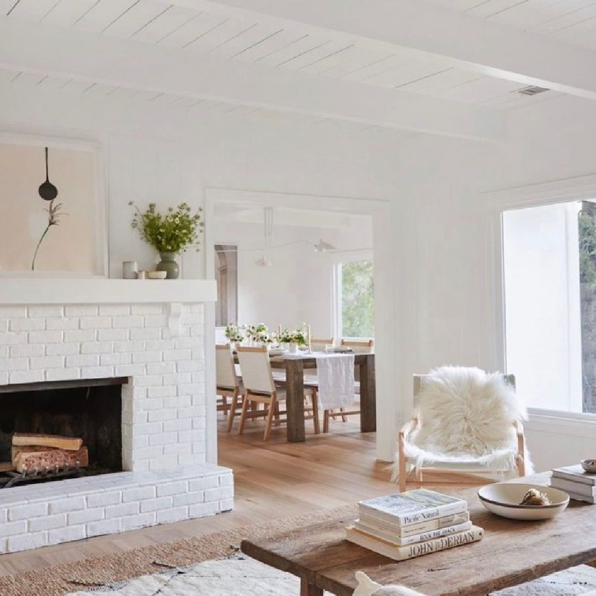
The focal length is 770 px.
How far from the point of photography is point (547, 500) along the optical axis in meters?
2.62

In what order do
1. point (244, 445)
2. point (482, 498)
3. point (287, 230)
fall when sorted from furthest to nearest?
point (287, 230) → point (244, 445) → point (482, 498)

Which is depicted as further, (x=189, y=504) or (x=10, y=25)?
(x=189, y=504)

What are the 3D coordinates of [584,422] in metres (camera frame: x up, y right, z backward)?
(-0.76, 1.76, -4.71)

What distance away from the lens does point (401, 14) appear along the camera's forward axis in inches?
124

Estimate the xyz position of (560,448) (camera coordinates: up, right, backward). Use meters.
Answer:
(-0.95, 1.65, -4.84)

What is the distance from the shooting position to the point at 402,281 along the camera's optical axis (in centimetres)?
590

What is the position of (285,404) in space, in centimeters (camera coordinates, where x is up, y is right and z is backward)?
(-126, -15, -913)

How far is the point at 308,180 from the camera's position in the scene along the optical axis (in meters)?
5.44

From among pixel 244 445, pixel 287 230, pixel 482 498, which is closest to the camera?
pixel 482 498

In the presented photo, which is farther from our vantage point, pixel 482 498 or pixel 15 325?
pixel 15 325

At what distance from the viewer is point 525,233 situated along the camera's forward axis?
5.15 metres

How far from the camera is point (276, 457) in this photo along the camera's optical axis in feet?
19.9

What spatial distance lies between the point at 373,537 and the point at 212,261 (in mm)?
2944

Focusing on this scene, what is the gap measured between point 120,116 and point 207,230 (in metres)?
0.88

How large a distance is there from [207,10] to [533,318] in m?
3.26

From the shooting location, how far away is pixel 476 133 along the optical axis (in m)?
4.99

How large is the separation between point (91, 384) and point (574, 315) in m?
3.01

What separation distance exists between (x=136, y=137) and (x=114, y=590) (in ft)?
8.77

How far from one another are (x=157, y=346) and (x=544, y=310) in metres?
2.52

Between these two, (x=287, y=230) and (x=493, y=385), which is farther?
(x=287, y=230)

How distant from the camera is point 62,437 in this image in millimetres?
4543

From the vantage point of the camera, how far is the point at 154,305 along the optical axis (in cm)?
457
